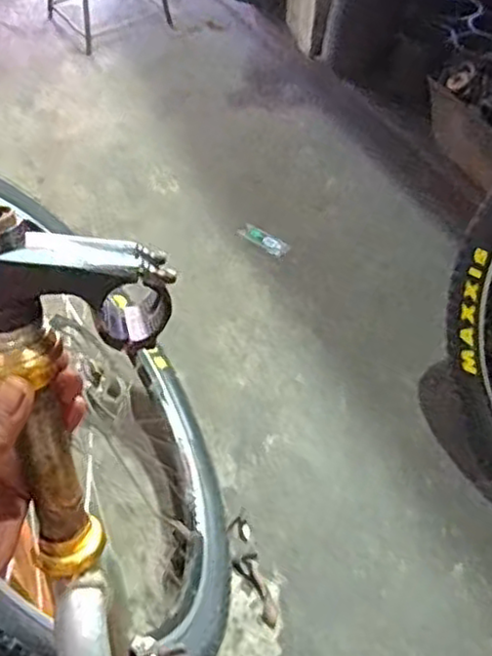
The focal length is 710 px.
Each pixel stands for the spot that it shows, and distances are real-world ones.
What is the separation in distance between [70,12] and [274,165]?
826 mm

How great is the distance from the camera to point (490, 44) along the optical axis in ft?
4.467

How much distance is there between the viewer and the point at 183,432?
40.48 inches

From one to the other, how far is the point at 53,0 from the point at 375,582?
1650mm

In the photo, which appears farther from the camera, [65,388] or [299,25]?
[299,25]

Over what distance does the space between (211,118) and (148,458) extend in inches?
33.43

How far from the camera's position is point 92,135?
1.551m

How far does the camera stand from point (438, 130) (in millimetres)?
1292

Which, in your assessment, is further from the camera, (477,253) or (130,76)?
(130,76)

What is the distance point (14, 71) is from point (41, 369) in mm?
1607

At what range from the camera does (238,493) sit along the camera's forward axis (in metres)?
1.051

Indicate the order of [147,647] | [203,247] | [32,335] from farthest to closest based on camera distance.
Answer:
[203,247] > [147,647] > [32,335]

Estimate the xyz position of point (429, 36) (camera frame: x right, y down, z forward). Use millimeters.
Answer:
(367, -591, 1424)

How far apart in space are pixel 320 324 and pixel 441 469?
1.018 feet

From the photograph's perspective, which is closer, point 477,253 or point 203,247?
point 477,253

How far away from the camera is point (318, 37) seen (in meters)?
1.538

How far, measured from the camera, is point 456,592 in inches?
38.73

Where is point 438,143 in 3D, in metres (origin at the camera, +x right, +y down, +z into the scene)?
(0.348, -0.339, 1.304)

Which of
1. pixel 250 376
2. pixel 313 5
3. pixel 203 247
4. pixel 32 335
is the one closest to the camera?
pixel 32 335

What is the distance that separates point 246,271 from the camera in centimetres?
132.0

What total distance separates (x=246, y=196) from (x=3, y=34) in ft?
3.226

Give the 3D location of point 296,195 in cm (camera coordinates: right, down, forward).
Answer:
(9.9, -27.0, 142.3)

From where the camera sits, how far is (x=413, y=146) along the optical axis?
144.2 cm
